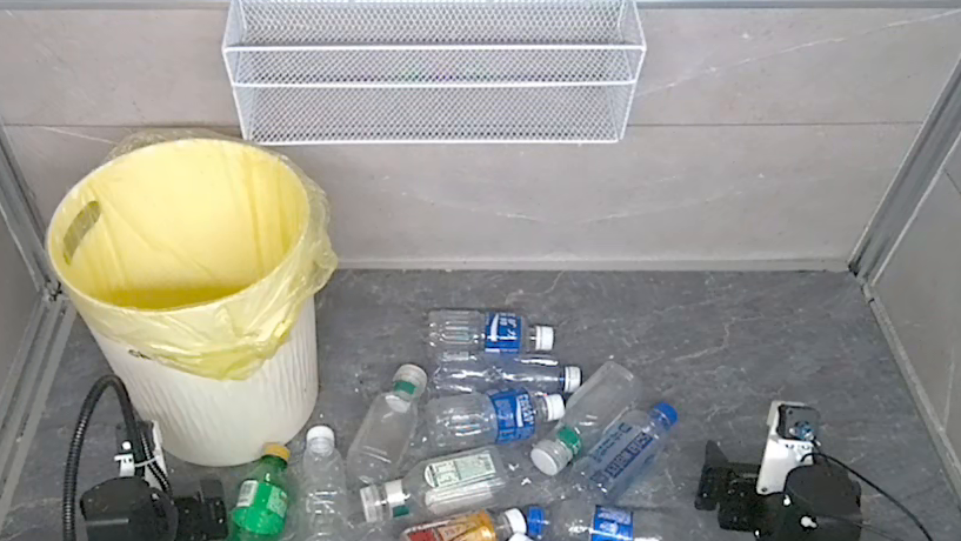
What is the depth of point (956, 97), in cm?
103.6
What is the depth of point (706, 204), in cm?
118.6
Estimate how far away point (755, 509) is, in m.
0.84
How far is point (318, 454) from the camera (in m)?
1.02
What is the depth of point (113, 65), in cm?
102.3
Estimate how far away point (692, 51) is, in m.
1.01
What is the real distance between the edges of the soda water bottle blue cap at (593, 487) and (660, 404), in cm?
14.7
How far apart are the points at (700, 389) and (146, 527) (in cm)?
69.9
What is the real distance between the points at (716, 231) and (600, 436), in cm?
41.0
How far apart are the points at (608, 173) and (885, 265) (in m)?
0.45
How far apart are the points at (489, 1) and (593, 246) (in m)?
0.42
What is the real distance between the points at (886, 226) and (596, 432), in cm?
55.6
